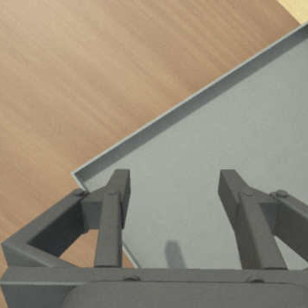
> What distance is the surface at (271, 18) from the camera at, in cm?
Looks like 21.6 centimetres.
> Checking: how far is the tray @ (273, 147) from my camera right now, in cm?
The camera is 21.8 centimetres from the tray @ (273, 147).
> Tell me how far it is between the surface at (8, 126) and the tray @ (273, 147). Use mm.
Roughly 224 millimetres in a straight line.
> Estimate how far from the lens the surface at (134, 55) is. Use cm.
Looks like 20.4 centimetres.
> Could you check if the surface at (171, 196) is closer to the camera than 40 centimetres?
Yes
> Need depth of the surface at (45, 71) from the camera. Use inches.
Close to 7.8 inches.
